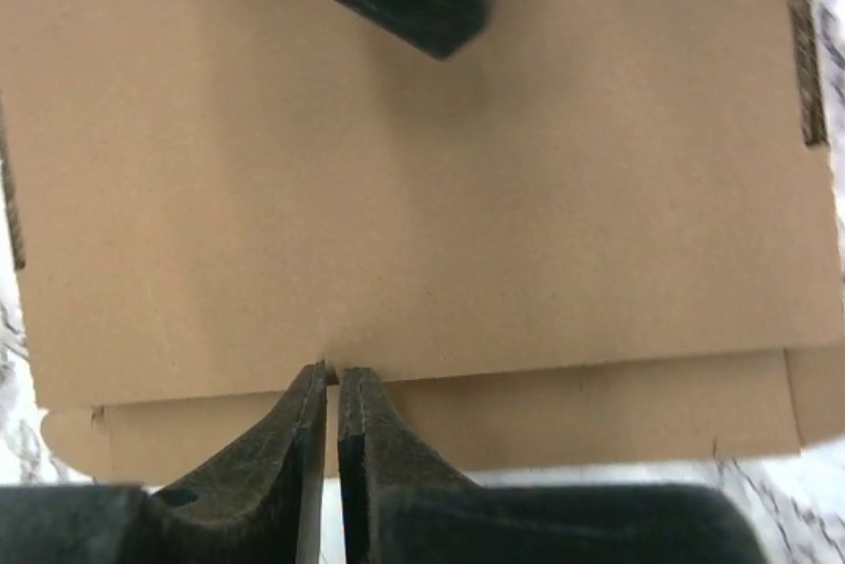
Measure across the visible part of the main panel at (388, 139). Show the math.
Actual size ~ 19.2 cm
Edges: (7, 171), (804, 106)
Size in the image = sqrt((804 - 7)**2 + (171 - 106)**2) = 800 px
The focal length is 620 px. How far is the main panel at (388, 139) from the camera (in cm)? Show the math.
Distance = focal length * actual size / size in the image = 620 * 19.2 / 800 = 14.9 cm
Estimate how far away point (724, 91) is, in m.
0.127
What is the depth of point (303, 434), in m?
0.100
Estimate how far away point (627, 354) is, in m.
0.138
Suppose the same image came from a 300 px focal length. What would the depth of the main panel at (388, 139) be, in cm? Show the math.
Distance = focal length * actual size / size in the image = 300 * 19.2 / 800 = 7.2 cm
